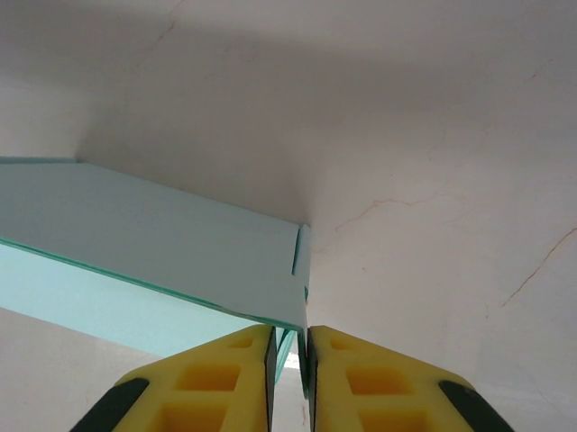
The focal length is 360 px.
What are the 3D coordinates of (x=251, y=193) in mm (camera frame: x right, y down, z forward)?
(-22, -14, 219)

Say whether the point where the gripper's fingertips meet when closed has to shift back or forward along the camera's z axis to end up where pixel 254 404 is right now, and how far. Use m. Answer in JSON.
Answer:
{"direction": "back", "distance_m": 0.034}

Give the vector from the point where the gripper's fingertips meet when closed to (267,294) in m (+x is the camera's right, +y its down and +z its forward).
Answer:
(-0.007, -0.011, 0.008)

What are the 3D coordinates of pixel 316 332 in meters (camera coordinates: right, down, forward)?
(0.007, 0.028, 0.085)

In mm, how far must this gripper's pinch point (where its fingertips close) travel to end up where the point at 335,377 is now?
30

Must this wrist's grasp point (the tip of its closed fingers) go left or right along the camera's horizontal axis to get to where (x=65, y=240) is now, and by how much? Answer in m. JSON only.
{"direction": "left", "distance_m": 0.065}

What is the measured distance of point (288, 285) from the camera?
114 mm

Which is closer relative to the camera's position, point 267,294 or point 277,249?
point 267,294

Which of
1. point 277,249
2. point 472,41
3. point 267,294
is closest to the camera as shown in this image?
point 267,294

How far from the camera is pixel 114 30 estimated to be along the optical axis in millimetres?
214

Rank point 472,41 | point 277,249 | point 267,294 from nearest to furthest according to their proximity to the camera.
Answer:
point 267,294 → point 277,249 → point 472,41

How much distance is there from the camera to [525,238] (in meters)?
0.215

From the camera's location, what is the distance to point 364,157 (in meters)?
0.215

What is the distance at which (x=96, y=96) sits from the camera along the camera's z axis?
0.218m

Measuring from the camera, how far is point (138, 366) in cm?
23.3

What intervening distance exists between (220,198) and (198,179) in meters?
0.018

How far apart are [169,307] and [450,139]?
19.1 cm

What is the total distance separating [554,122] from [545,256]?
0.081 m

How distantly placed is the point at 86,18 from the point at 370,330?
0.858 feet

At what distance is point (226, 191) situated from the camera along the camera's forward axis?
0.220 m

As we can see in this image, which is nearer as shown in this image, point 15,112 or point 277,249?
point 277,249

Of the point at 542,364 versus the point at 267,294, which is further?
the point at 542,364

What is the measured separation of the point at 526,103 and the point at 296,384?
22.5cm

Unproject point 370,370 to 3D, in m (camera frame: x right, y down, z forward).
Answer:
(0.017, 0.031, 0.071)

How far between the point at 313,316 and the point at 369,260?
0.164 ft

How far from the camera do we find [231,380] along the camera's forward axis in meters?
0.070

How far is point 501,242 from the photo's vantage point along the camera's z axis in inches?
8.50
